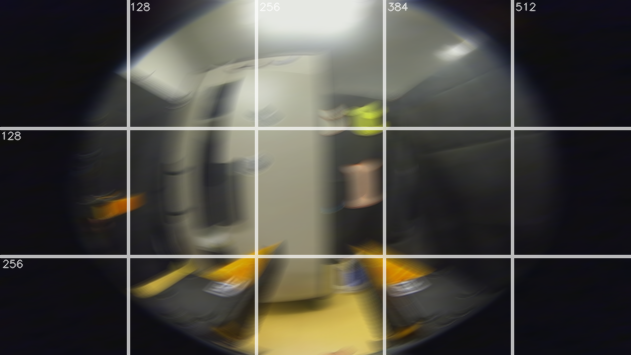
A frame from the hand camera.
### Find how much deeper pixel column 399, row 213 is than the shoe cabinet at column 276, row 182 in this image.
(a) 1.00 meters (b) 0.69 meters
b

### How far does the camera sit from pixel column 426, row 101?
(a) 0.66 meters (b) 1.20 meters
a

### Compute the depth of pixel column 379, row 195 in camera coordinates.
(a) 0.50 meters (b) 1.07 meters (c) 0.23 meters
b

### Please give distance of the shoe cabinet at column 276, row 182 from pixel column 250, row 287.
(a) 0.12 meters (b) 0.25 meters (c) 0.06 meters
b

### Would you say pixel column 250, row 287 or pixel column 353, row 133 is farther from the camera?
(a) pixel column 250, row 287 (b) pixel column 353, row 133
b

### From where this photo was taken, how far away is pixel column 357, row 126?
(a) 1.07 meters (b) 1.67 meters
a

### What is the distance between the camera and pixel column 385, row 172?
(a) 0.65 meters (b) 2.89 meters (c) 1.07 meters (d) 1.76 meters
c

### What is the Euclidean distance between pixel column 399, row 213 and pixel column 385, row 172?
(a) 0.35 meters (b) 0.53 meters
a

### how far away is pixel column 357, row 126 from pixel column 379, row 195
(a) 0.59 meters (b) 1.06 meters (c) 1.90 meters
a

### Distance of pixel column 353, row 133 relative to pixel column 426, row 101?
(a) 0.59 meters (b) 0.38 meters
a

